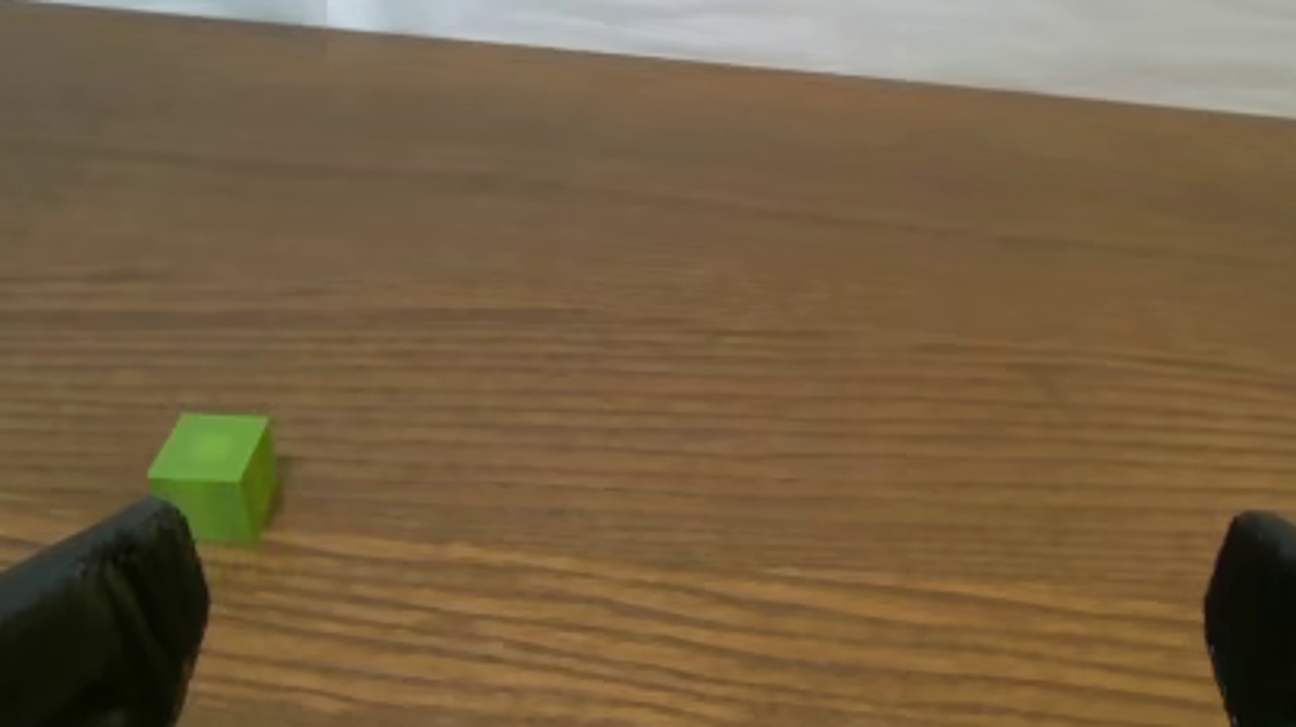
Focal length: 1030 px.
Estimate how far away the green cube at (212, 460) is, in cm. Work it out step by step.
Actual span ≈ 3.6 cm
Edges: (212, 417), (212, 539)
Span in pixels = 539 - 417 = 122 px
Depth = focal length × actual span / span in pixels = 1030 × 3.6 / 122 = 30.4 cm
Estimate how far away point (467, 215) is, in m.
0.470
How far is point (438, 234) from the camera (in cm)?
45.6
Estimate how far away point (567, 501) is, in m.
0.332
